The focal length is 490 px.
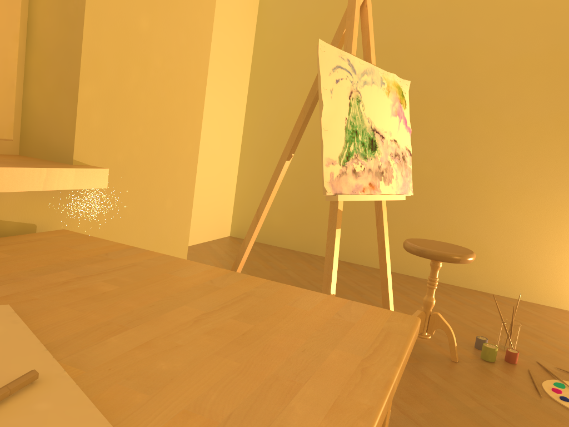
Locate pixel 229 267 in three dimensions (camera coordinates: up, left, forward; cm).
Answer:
(-40, 40, 362)

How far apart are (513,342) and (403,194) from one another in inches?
39.8

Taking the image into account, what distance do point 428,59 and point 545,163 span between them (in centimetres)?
122

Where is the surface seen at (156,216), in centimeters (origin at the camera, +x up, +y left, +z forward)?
(-1, 33, 126)

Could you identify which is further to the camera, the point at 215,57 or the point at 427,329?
the point at 215,57

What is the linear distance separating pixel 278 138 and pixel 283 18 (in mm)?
1072

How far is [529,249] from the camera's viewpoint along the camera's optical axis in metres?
3.81

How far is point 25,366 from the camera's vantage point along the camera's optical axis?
40 cm

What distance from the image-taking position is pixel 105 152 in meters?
1.05

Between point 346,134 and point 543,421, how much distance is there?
1501mm

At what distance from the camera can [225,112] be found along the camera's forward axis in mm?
4295

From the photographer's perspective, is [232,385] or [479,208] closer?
[232,385]

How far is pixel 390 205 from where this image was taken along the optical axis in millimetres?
4188

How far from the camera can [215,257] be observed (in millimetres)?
3857

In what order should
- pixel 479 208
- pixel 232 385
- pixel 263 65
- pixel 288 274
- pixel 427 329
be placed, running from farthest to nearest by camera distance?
pixel 263 65, pixel 479 208, pixel 288 274, pixel 427 329, pixel 232 385

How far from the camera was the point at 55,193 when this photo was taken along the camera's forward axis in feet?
3.12

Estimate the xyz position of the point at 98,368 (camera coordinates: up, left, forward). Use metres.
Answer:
(-0.14, 0.16, 0.43)

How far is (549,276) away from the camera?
12.4 ft

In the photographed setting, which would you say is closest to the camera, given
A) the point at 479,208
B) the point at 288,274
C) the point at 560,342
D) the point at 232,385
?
the point at 232,385

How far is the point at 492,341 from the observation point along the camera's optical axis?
2.81m

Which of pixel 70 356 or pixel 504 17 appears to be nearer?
pixel 70 356

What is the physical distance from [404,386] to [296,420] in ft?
6.10

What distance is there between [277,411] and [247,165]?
4.32 m
